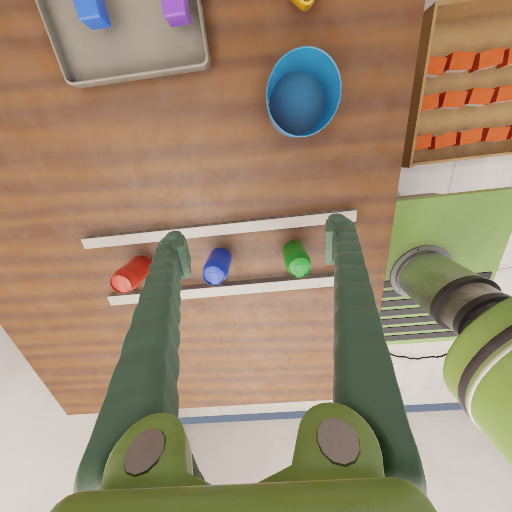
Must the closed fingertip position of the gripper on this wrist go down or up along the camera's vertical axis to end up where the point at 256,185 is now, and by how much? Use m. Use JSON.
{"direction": "up", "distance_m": 0.114}

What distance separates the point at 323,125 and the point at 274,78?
96 mm

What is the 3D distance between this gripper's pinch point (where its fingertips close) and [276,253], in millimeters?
235

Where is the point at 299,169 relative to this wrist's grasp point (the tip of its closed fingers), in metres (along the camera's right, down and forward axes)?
(0.079, -0.139, 0.163)

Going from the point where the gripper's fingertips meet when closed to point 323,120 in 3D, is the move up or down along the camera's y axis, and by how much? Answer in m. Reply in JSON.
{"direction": "up", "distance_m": 0.188}

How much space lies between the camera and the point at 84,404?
67.9 centimetres

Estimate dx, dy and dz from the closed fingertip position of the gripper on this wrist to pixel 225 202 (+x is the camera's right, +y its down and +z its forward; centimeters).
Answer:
(-5.8, -8.6, 18.9)

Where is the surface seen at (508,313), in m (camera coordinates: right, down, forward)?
(0.421, 0.096, 0.366)

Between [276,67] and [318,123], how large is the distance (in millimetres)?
102

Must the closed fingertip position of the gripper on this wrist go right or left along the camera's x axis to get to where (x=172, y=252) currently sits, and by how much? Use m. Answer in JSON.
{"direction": "left", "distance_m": 0.072}

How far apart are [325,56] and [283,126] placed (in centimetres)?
10.1

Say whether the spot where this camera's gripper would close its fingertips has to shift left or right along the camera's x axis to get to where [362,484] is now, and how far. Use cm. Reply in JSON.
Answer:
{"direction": "right", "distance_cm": 1.9}

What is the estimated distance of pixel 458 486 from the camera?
1440 millimetres

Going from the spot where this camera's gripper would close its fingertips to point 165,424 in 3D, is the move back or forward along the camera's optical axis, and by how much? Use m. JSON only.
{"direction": "back", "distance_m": 0.176}

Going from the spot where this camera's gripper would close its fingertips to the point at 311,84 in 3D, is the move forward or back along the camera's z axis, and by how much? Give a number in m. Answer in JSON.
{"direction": "forward", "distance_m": 0.105}

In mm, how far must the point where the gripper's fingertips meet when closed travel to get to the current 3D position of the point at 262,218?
200

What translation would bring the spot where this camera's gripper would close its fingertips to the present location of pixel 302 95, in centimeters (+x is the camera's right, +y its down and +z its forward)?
(7.3, -23.5, 11.1)

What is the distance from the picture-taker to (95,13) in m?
0.280

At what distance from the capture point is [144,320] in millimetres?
106

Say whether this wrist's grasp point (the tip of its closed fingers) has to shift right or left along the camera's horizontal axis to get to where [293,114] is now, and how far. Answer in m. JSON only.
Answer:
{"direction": "right", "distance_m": 0.061}
